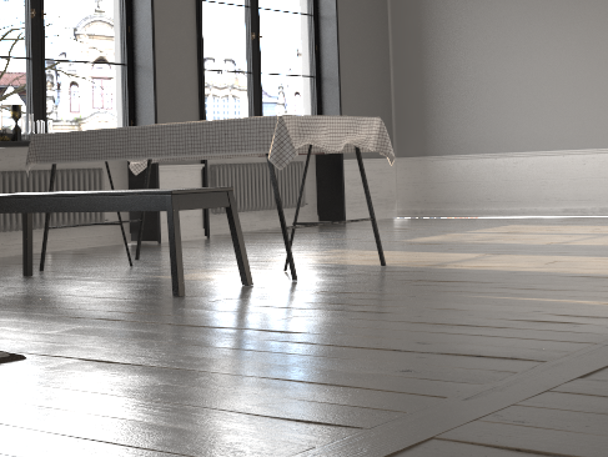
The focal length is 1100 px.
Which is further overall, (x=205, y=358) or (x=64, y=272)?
(x=64, y=272)

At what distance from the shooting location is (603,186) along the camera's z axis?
963 centimetres

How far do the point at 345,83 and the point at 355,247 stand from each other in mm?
3575

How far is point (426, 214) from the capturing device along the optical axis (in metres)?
10.9

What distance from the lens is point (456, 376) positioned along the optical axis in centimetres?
275

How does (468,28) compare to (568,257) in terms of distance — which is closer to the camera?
(568,257)

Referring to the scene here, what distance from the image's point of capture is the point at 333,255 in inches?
263

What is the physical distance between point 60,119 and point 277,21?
1459cm

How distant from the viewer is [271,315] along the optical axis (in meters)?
4.09

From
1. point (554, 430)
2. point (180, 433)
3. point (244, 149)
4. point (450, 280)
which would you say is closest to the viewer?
point (554, 430)

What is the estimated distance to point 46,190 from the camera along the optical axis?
811 centimetres

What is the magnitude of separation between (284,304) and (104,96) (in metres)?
44.6

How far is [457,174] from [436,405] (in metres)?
8.30

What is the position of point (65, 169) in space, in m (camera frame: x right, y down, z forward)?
(-1.75, -0.44, 8.30)

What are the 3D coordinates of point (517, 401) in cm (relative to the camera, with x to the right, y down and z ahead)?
(47, 38, 244)

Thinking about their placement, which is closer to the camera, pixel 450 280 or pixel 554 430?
pixel 554 430

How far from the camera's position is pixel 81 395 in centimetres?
279

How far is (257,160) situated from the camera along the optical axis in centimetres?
995

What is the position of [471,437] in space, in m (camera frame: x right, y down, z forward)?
(0.32, 0.40, 2.14)

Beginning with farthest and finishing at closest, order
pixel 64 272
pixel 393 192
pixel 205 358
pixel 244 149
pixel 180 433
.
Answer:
pixel 393 192, pixel 64 272, pixel 244 149, pixel 205 358, pixel 180 433

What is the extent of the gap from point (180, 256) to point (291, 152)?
734 mm

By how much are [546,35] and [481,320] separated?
22.1 ft

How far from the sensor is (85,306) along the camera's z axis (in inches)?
183
